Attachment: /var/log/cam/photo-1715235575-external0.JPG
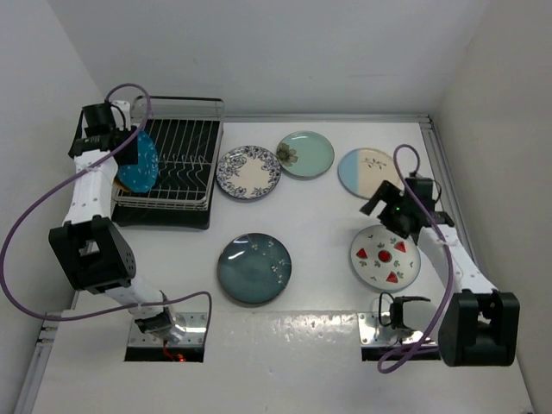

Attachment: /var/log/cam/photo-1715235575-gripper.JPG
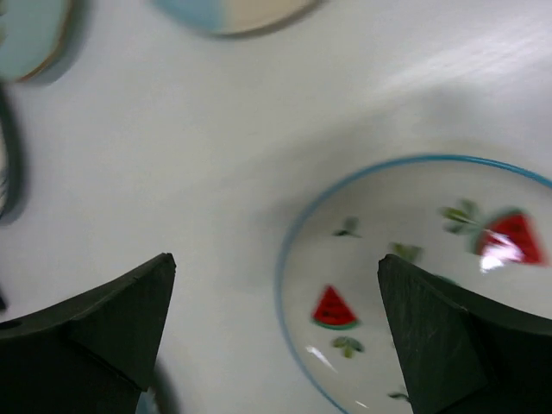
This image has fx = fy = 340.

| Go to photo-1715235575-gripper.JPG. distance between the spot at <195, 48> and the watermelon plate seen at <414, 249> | 21 cm. |
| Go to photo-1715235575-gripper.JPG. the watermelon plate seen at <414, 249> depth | 21 cm. |
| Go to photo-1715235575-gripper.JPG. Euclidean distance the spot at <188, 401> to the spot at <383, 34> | 37 cm. |
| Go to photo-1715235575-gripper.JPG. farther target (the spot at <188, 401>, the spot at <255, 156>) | The spot at <188, 401>. |
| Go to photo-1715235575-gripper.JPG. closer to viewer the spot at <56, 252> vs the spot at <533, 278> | The spot at <533, 278>. |
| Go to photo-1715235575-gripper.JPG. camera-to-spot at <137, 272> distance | 12 cm. |
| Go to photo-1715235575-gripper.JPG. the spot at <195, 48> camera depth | 24 cm. |
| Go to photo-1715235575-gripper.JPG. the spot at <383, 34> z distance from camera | 19 cm. |
